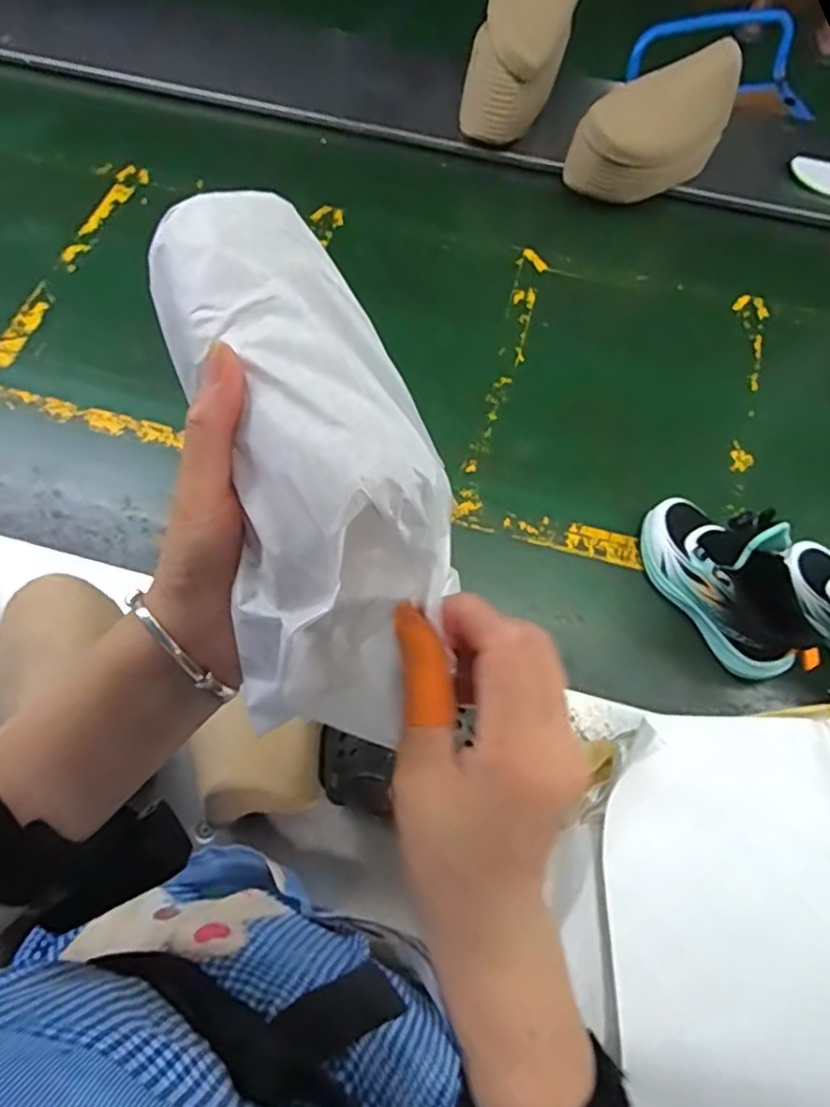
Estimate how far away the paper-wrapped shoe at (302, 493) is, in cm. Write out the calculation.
Edge pixels: (259, 190), (386, 747)
Actual span across the line of sight ≈ 23.1 cm
Apparent span = √((386 - 259)² + (747 - 190)²) = 571 px
Focal length ≈ 660 px
Distance from the camera = focal length × actual span / apparent span = 660 × 23.1 / 571 = 26.7 cm
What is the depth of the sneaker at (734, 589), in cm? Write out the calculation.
Edge pixels: (681, 497), (750, 681)
Actual span across the line of sight ≈ 19.1 cm
Apparent span = √((750 - 681)² + (681 - 497)²) = 197 px
Distance from the camera = focal length × actual span / apparent span = 660 × 19.1 / 197 = 64.0 cm
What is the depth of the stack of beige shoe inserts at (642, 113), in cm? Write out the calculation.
Edge pixels: (562, 175), (736, 95)
Actual span across the line of sight ≈ 25.8 cm
Apparent span = √((736 - 562)² + (175 - 95)²) = 192 px
Distance from the camera = focal length × actual span / apparent span = 660 × 25.8 / 192 = 88.7 cm
